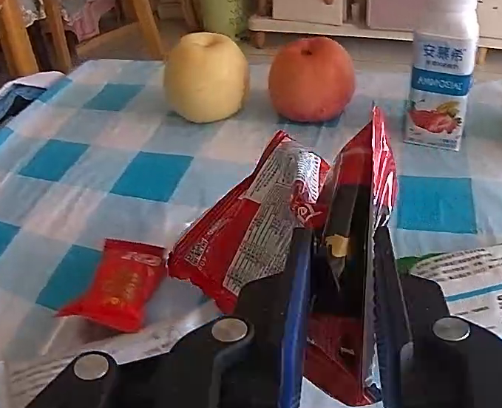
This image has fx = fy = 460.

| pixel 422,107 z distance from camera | 0.331 m |
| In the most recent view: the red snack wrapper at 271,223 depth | 0.146 m |
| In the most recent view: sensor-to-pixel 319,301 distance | 0.106 m |
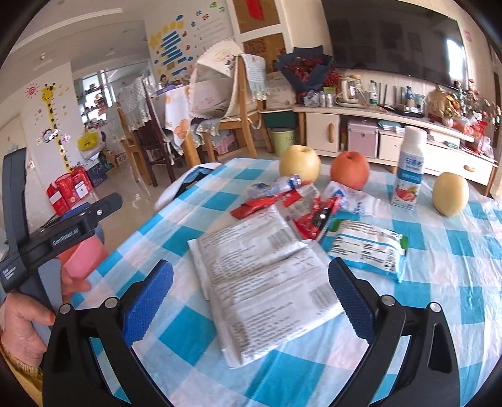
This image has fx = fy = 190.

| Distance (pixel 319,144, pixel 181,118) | 1.046 m |
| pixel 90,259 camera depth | 0.262 m |
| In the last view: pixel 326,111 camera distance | 1.152 m |
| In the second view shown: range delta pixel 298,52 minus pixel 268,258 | 0.944 m |
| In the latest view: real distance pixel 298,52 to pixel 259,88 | 0.490 m |
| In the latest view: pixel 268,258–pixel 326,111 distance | 1.285 m |
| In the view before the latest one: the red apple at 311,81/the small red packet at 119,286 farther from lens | the red apple |
